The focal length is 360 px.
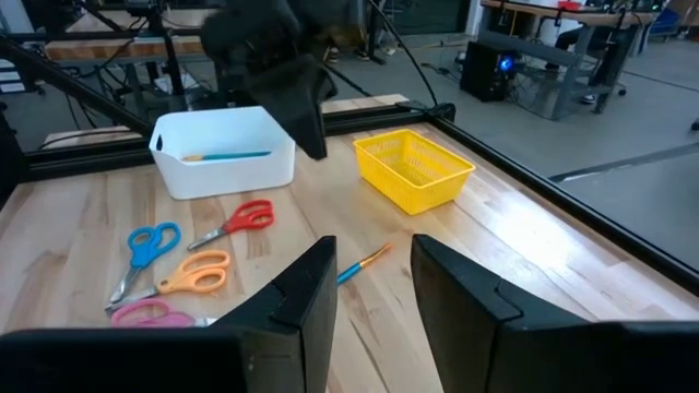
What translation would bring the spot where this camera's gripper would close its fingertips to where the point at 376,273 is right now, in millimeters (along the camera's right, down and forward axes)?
(21, 71, 289)

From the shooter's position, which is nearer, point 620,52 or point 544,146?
point 544,146

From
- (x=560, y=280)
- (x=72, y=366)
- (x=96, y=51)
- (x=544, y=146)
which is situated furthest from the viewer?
(x=544, y=146)

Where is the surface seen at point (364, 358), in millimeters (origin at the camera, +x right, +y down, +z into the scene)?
(15, 146, 314)

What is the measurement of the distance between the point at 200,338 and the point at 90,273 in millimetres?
444

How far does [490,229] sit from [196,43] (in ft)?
4.47

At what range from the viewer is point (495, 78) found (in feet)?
10.79

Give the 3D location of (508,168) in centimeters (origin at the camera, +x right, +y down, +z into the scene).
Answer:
(26.9, -4.1, 59.3)

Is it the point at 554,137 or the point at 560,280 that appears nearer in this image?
the point at 560,280

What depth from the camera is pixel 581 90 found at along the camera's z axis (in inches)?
123.73

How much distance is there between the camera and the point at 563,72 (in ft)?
10.34

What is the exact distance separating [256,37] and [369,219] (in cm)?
29.6

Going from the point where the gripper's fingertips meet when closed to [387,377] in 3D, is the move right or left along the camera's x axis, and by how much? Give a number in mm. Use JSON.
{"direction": "right", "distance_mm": 23}

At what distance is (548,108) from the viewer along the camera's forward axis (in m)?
3.17

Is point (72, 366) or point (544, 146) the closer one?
point (72, 366)

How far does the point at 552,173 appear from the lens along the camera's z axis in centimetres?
228.6

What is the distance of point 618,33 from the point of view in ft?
9.62

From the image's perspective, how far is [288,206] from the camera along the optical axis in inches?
19.66

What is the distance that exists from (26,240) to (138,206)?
122mm

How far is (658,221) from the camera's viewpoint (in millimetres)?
1881

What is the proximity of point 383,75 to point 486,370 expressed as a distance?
4161mm

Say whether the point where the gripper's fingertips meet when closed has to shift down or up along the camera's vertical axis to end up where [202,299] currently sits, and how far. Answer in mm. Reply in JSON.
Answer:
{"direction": "down", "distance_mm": 89}

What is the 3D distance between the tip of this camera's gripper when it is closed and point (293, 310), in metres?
0.05

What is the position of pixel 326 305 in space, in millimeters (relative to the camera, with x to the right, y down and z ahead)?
(-5, 25, 78)

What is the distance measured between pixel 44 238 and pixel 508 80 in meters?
3.68

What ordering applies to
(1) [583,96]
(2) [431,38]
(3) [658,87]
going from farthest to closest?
(2) [431,38] > (3) [658,87] > (1) [583,96]

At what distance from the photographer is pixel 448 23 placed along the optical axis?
528.0 cm
